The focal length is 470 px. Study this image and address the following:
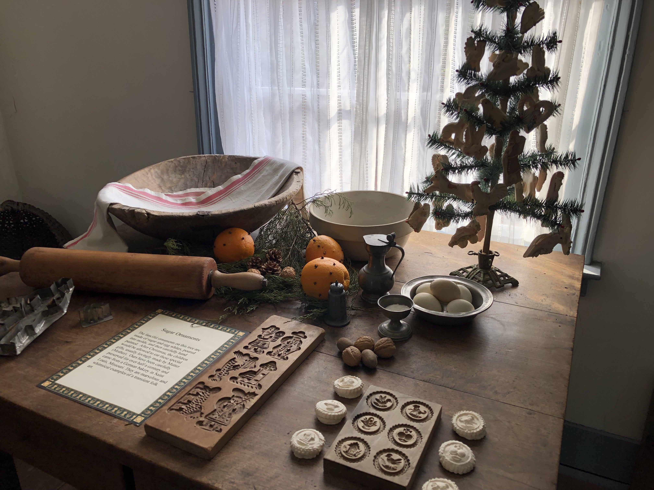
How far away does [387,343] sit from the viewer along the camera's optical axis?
0.81 metres

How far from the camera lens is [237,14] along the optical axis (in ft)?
5.24

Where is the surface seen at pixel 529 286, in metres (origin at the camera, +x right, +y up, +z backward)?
(0.47, -0.10, -1.08)

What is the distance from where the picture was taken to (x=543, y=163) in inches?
37.1

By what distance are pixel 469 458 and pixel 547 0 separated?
3.91 ft

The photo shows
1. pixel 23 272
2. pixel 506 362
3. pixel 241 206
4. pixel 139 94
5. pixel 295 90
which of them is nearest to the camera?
pixel 506 362

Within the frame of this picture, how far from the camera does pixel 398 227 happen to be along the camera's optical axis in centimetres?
112

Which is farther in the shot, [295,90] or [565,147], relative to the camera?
[295,90]

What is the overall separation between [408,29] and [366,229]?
2.22 ft

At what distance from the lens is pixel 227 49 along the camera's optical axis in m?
1.65

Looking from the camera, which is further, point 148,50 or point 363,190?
point 148,50

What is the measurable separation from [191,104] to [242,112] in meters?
0.26

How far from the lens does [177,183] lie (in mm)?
1405

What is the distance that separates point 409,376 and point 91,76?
1.95 metres

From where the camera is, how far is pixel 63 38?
201cm

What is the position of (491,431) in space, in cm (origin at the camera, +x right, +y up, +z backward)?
(23, -26, -65)

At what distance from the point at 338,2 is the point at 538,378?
48.6 inches

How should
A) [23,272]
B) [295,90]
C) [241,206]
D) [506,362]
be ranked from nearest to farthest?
[506,362], [23,272], [241,206], [295,90]

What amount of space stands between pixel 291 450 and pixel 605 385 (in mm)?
1296

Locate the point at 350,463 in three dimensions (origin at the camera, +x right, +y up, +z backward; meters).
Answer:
(0.03, -0.27, -0.57)

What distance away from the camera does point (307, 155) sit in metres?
1.66

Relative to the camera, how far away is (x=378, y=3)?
4.55 feet

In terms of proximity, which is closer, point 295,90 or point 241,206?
point 241,206
